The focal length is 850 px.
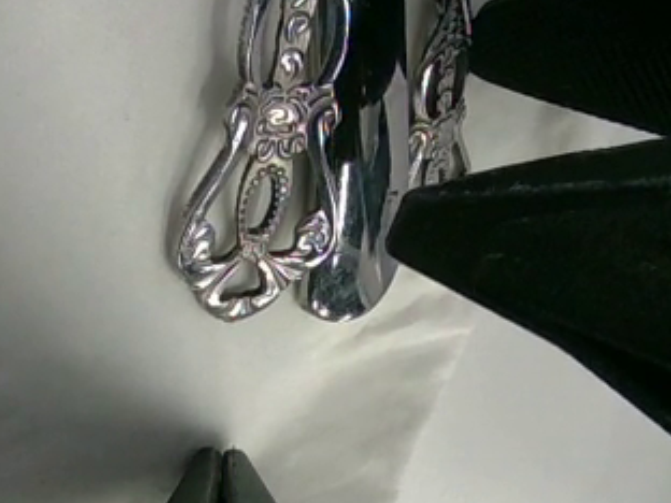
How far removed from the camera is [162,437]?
0.439ft

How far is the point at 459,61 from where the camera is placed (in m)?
0.142

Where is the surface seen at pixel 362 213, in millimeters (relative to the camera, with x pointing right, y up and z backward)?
(4, 6, -137)

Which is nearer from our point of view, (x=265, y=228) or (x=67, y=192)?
(x=67, y=192)

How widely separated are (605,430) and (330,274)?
16.7 cm

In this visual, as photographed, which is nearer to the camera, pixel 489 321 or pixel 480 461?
pixel 489 321

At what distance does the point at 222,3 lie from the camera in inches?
4.30

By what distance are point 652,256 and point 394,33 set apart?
49 mm

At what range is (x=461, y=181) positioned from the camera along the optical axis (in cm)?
12.0

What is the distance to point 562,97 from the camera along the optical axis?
15.0cm

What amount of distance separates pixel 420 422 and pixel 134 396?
0.082 m

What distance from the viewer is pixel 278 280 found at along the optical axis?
131mm

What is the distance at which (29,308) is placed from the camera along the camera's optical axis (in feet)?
0.349

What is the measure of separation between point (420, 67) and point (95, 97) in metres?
0.055

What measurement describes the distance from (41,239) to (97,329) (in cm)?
1.8

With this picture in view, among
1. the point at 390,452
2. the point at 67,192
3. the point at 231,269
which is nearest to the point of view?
the point at 67,192

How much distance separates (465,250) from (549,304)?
13 mm

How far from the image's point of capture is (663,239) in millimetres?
102

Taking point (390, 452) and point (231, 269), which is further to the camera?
point (390, 452)

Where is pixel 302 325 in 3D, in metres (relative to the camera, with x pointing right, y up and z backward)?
(-0.006, -0.013, -0.145)

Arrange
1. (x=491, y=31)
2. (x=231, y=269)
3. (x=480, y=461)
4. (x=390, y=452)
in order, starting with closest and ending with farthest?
(x=231, y=269) < (x=491, y=31) < (x=390, y=452) < (x=480, y=461)

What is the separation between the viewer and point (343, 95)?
12.4 cm

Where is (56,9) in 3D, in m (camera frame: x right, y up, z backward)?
(-0.031, 0.027, -0.094)
